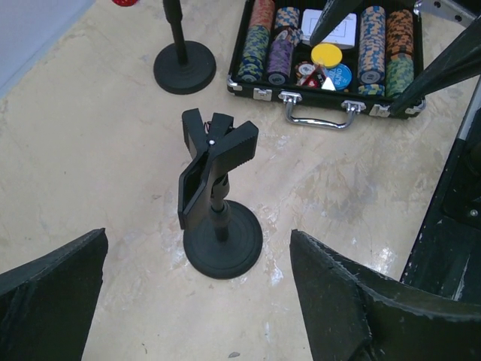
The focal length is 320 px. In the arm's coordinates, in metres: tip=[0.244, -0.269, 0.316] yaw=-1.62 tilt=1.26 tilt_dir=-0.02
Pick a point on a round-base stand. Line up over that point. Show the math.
Round-base stand: pixel (225, 259)
Going straight down, the gripper lands at: (226, 295)
Gap right in the image ≈ -0.001 m
Gap up in the image ≈ 0.044 m
Image right, in the arm's axes = (cos(yaw), sin(yaw)) = (cos(-1.62), sin(-1.62)) = (-0.049, -0.999)
Image up, in the arm's axes = (-sin(yaw), cos(yaw)) = (0.999, -0.049)
Move = gap right · image right + gap up · image up = -0.001 · (-0.049, -0.999) + 0.044 · (0.999, -0.049) = (0.044, -0.001) m
Target = tip + move = (0.244, -0.269) + (0.044, -0.001) = (0.288, -0.270) m
Distance to move = √(0.044² + (-0.001)²) = 0.044 m
Lined up to begin with (within 0.02 m)? 0.044 ≥ 0.02, so no
